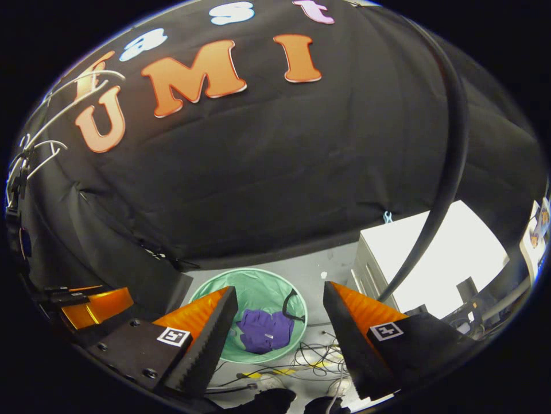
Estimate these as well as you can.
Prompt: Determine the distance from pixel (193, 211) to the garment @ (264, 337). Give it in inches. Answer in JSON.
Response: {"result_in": 29.5}

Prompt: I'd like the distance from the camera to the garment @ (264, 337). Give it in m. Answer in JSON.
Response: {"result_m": 0.568}

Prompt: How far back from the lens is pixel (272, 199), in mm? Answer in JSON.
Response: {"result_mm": 912}

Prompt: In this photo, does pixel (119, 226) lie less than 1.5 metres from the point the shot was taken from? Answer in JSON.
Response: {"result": true}

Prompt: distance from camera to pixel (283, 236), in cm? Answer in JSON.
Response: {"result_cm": 111.9}

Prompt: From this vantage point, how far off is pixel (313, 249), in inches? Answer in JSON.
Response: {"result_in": 47.6}

